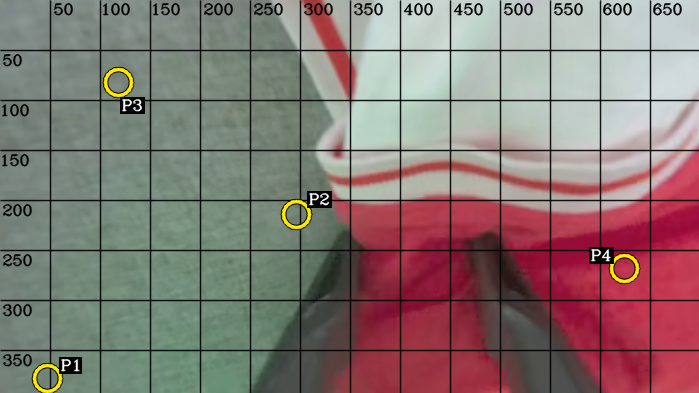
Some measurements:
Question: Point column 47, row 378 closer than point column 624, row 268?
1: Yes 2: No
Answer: 2

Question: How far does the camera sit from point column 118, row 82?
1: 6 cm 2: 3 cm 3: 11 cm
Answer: 3

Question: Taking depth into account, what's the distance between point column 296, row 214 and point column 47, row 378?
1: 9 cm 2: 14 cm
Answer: 1

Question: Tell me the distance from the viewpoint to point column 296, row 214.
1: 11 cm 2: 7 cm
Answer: 1

